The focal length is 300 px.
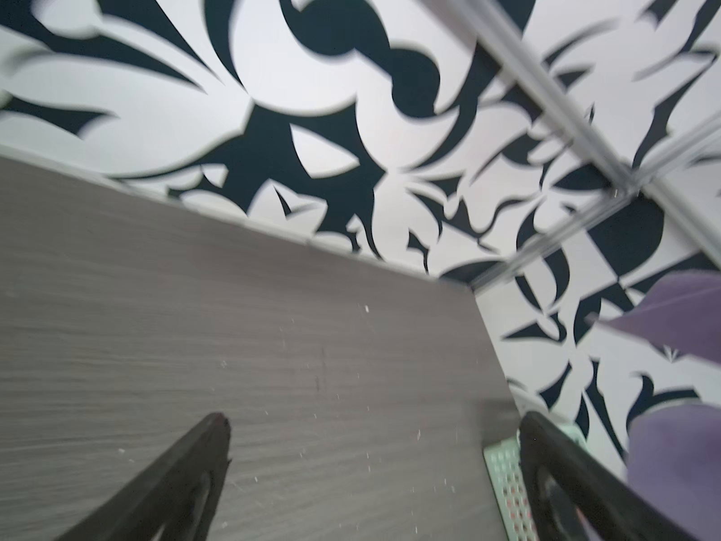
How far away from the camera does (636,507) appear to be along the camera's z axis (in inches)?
2.40

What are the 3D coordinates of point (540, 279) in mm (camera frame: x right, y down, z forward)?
(460, 20, 755)

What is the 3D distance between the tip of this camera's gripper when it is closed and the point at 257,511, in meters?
0.32

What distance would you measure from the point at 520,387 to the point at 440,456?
371mm

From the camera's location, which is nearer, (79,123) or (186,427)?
(186,427)

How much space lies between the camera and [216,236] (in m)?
0.46

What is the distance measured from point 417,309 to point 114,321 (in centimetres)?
50.5

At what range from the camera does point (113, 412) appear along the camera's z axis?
301mm

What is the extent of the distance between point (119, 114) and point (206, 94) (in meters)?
0.11

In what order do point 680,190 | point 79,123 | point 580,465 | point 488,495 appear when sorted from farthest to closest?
point 680,190
point 488,495
point 79,123
point 580,465

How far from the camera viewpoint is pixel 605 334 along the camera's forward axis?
62.8 centimetres

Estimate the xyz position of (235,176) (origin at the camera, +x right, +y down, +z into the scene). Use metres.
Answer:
(-0.193, -0.138, 0.471)

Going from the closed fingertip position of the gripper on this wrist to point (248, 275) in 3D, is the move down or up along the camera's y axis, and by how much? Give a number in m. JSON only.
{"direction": "up", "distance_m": 0.042}

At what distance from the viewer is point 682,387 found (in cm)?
52.4

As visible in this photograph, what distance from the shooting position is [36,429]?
0.883 feet

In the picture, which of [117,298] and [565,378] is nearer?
[117,298]

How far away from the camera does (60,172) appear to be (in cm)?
37.9

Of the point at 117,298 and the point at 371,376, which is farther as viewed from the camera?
the point at 371,376

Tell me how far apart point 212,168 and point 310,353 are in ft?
0.97

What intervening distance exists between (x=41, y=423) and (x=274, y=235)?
33.6cm

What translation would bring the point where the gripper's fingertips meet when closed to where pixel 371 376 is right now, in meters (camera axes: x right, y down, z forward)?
(0.016, 0.112, 0.401)

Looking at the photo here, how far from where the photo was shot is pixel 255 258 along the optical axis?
1.583ft

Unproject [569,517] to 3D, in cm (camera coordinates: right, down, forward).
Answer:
(5.4, 6.0, 7.8)

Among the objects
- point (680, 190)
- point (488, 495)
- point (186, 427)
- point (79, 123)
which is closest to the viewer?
point (186, 427)

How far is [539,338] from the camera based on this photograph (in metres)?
0.73

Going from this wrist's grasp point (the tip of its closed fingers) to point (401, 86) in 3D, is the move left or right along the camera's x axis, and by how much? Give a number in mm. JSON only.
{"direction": "right", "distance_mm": 55}

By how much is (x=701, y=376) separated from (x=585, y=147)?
424mm
